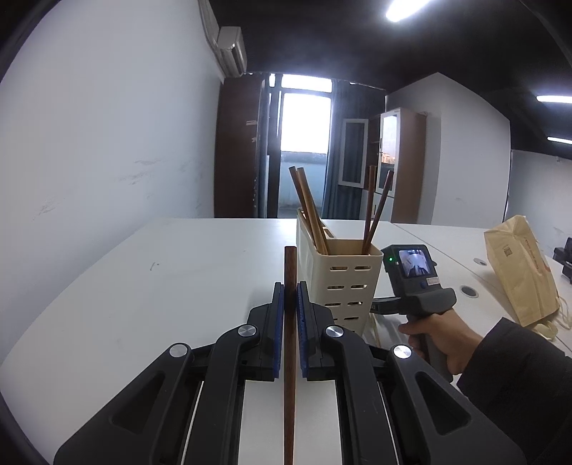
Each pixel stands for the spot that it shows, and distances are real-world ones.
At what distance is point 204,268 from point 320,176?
3021 millimetres

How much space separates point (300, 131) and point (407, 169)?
67.07 inches

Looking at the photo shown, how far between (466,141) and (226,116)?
2.658 metres

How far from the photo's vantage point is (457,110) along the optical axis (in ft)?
5.276

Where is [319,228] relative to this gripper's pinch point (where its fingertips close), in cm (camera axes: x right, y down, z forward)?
(3.3, -4.3, 11.6)

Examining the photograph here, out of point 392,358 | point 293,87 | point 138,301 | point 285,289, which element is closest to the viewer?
point 392,358

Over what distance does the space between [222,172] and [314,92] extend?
1971 mm

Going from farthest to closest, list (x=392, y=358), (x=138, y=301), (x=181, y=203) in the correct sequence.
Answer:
(x=181, y=203)
(x=138, y=301)
(x=392, y=358)

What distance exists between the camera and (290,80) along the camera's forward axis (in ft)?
9.018

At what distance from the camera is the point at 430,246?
732mm

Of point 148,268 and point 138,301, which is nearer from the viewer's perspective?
point 138,301

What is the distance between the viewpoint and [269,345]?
8.0 cm

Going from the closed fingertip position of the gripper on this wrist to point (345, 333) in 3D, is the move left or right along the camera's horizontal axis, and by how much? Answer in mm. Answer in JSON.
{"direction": "right", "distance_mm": 23}

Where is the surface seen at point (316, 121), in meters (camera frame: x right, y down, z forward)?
(0.397, -1.712, 2.994)

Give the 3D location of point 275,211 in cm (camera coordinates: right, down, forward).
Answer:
(-22.2, -37.0, 337.8)

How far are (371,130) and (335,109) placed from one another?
654 mm

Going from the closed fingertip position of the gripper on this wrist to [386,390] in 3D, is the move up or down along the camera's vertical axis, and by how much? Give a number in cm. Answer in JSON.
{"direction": "down", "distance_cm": 2.4}

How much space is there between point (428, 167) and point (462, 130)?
2.230ft

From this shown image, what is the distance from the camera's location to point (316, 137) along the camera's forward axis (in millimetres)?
3080

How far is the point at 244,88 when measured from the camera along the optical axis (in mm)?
1865

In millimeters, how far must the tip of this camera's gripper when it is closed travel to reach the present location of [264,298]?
301

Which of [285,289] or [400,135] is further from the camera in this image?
[400,135]

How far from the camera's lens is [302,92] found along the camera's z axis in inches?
111.00

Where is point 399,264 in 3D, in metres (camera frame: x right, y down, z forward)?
(0.155, 0.041, 0.283)

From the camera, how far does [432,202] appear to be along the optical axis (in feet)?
6.493

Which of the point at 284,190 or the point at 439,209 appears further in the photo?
the point at 284,190

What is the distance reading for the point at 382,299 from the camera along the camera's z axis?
287 mm
